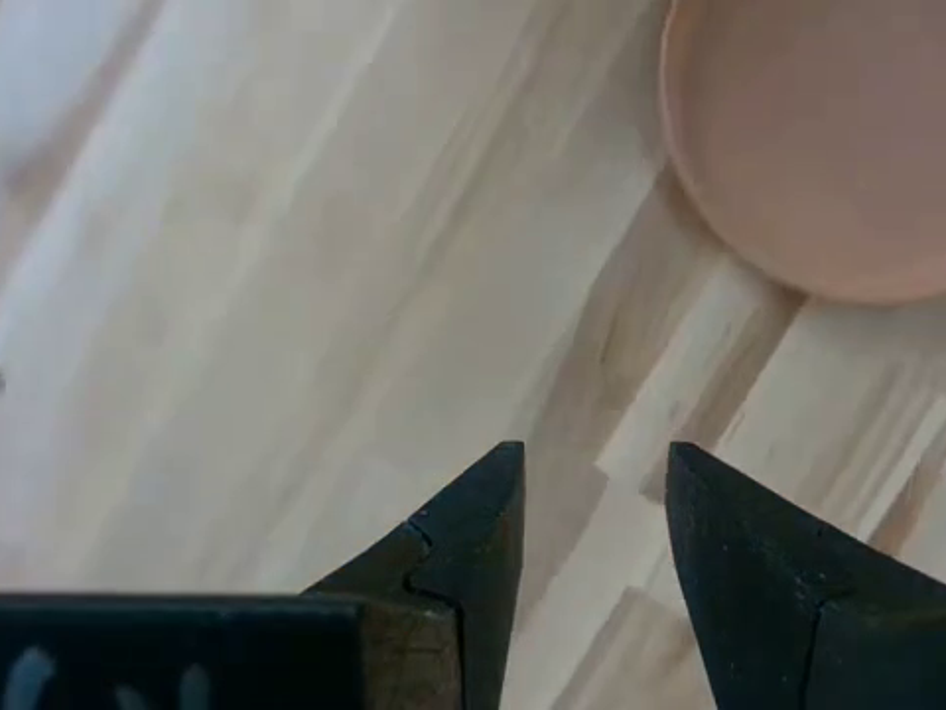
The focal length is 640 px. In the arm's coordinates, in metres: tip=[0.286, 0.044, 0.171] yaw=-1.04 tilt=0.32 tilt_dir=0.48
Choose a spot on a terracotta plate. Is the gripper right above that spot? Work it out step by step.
Terracotta plate: pixel (876, 137)
Going straight down, the gripper lands at: (563, 391)
Gap right in the image ≈ 0.143 m
Gap up in the image ≈ 0.117 m
Image right, in the arm's axes = (cos(yaw), sin(yaw)) = (cos(-1.04), sin(-1.04)) = (0.506, -0.862)
Image up, in the arm's axes = (-sin(yaw), cos(yaw)) = (0.862, 0.506)
Move = gap right × image right + gap up × image up = 0.143 × (0.506, -0.862) + 0.117 × (0.862, 0.506) = (0.173, -0.064) m
Goal = tip + move = (0.286, 0.044) + (0.173, -0.064) = (0.459, -0.020) m
Distance to move = √(0.173² + (-0.064)²) = 0.184 m
Lined up (within 0.02 m)? 0.184 ≥ 0.02, so no
